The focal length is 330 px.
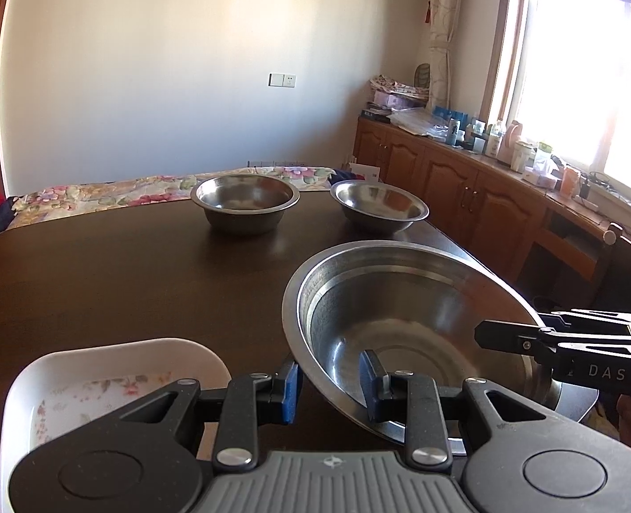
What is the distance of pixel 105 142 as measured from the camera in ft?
5.184

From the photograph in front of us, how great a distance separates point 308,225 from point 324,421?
0.879ft

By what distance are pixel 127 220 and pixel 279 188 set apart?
196mm

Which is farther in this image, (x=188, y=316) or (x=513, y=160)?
(x=513, y=160)

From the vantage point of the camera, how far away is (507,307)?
0.184m

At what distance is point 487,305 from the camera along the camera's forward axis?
19.1 cm

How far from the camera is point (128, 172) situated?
5.692 ft

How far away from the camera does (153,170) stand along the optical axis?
1800 millimetres

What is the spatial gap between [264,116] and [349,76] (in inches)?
24.25

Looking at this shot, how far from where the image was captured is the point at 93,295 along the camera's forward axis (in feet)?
0.808

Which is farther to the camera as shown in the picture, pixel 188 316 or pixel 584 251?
pixel 584 251

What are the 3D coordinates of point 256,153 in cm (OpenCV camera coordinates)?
(-37.3, -65.4, 201.0)

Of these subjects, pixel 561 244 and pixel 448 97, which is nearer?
pixel 561 244

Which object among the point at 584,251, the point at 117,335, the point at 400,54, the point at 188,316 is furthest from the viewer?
the point at 400,54

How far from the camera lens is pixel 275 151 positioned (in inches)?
80.68

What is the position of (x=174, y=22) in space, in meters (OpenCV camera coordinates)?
(-0.799, -1.326, 1.387)

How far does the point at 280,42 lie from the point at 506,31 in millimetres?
1295

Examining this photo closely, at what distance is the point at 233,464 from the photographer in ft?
0.176

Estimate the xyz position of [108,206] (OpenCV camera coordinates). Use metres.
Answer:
(-0.721, -0.188, 0.987)

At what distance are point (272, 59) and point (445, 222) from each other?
1367 millimetres

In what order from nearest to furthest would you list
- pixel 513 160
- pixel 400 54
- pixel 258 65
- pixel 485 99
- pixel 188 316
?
pixel 188 316 < pixel 513 160 < pixel 485 99 < pixel 258 65 < pixel 400 54

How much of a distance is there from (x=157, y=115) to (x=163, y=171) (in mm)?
351

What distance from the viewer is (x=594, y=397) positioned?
0.204 metres
